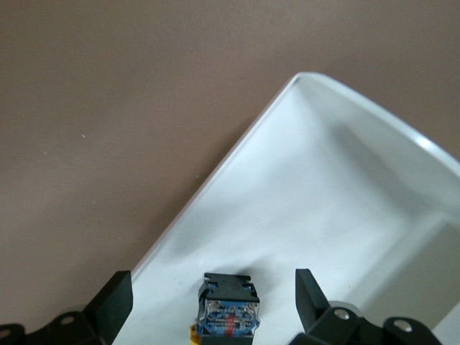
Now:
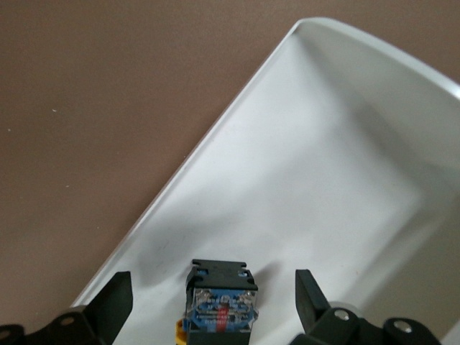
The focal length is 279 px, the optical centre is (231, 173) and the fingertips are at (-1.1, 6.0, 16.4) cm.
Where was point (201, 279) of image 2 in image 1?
[211, 291]
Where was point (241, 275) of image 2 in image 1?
[245, 288]
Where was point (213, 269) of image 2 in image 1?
[221, 282]
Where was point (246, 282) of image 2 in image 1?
[250, 295]
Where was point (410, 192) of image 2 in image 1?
[398, 217]
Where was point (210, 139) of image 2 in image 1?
[226, 166]
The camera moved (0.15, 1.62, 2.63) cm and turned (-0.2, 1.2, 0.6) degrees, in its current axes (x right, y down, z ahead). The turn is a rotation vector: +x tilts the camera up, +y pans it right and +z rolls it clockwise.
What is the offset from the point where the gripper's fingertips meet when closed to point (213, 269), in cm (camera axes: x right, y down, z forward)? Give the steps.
Same point in image 1: (221, 282)
Lens distortion: small, but the shift is too small to rely on once the turn is undone
Estimated depth ≈ 15.5 cm
Right of the camera = (x - centre x) · depth / focal length = (213 - 231) · 15.5 / 279 = -1.0 cm
Down from the camera = (y - centre y) · depth / focal length = (269 - 173) · 15.5 / 279 = 5.3 cm
From the fingertips = (right, down, depth) - fingertips = (-1.0, 5.3, 15.5) - (-1.1, 6.0, 16.4) = (0.1, -0.7, -0.9) cm
Would closing now pinch that exact spot? yes
